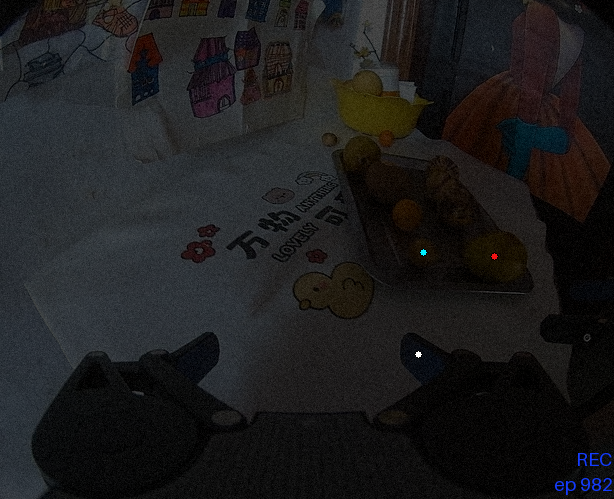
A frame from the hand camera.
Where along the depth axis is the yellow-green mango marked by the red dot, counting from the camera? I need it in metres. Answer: Around 0.219 m.
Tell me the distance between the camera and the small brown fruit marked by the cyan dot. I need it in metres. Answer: Around 0.238 m.
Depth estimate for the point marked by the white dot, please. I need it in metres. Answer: Around 0.114 m.
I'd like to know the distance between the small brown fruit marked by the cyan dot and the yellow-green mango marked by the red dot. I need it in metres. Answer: Around 0.070 m.
